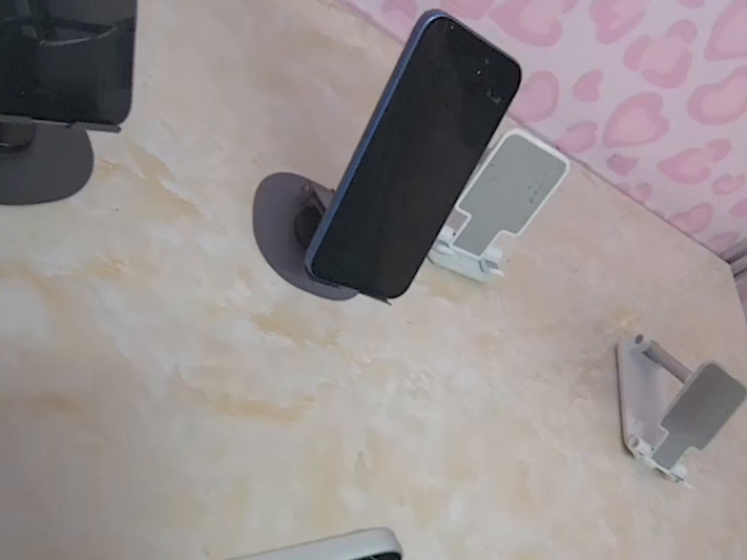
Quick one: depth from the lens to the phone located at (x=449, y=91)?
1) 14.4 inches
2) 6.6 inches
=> 1) 14.4 inches
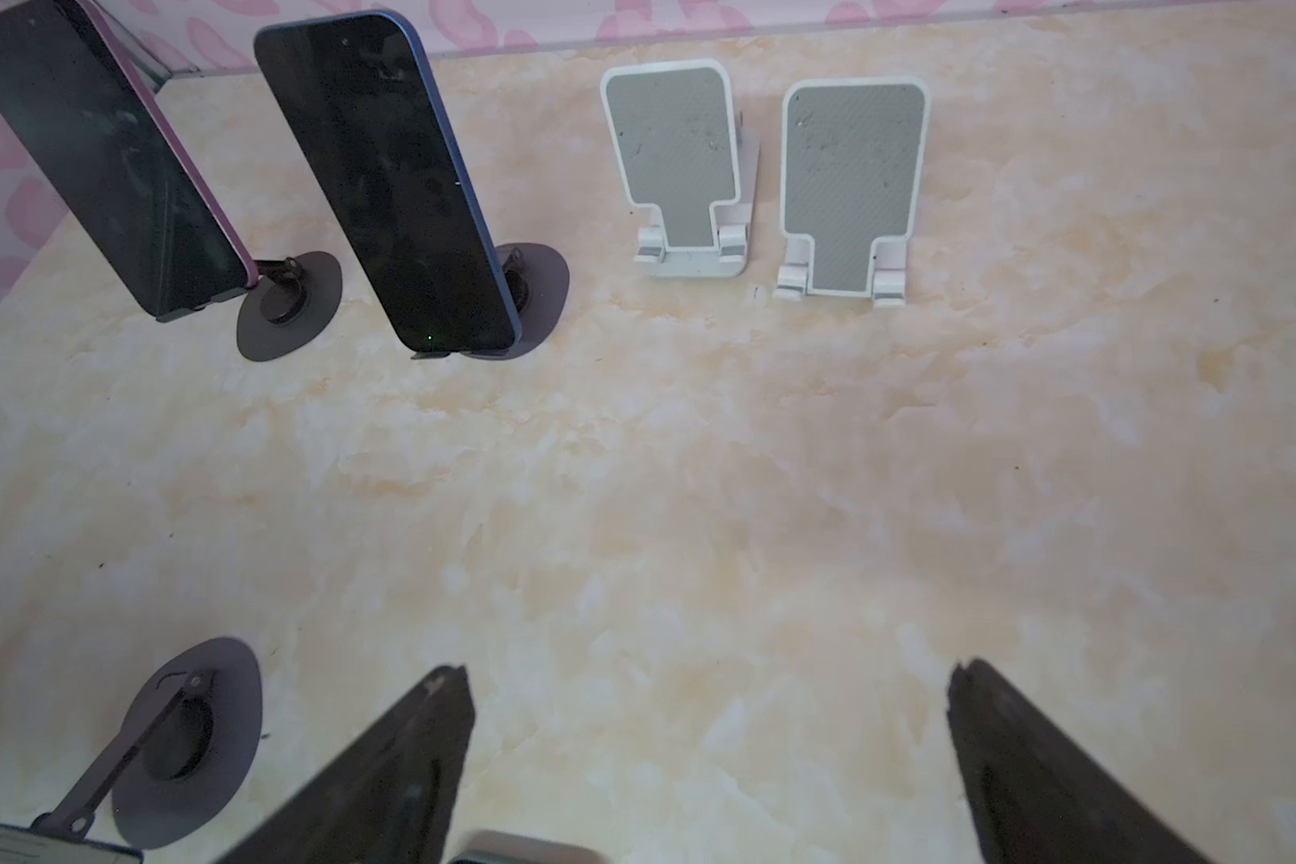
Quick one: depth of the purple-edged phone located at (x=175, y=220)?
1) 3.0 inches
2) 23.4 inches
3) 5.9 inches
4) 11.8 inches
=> 4) 11.8 inches
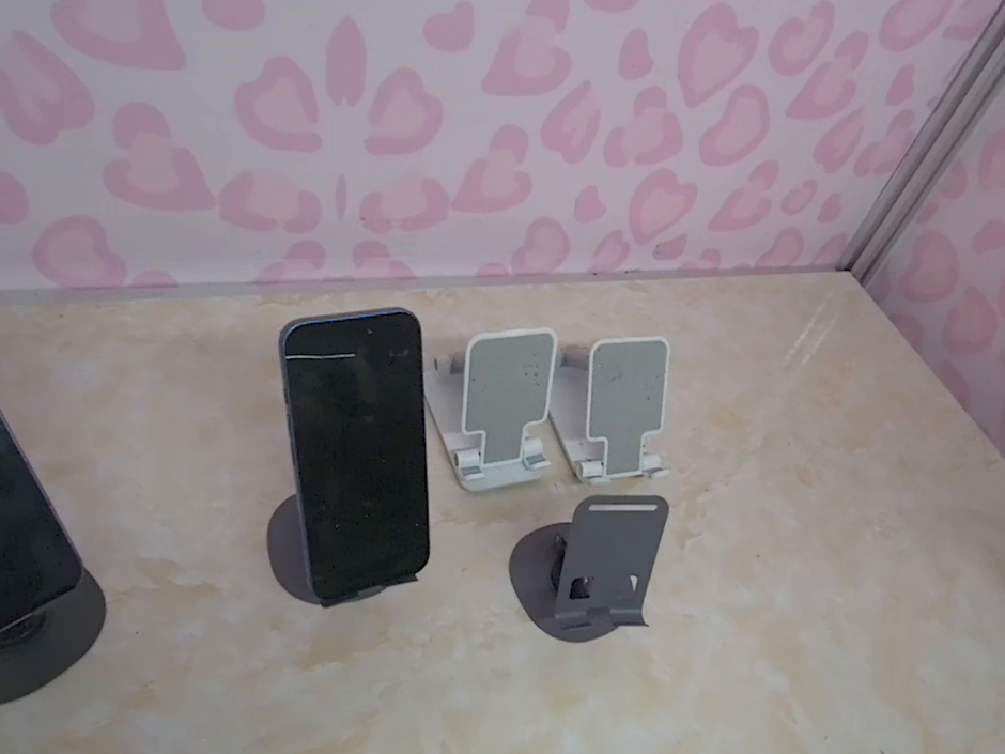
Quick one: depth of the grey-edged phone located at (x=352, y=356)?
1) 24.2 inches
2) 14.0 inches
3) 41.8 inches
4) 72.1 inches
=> 2) 14.0 inches
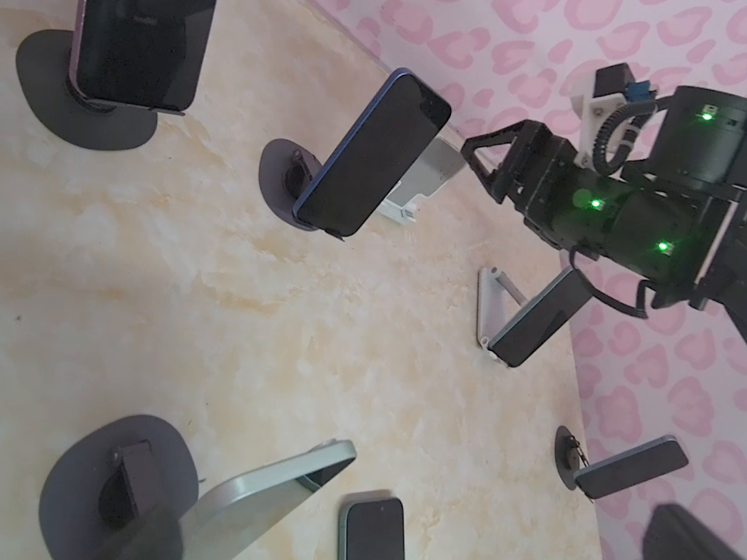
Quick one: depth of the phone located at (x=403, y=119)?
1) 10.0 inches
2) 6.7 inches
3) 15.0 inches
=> 3) 15.0 inches
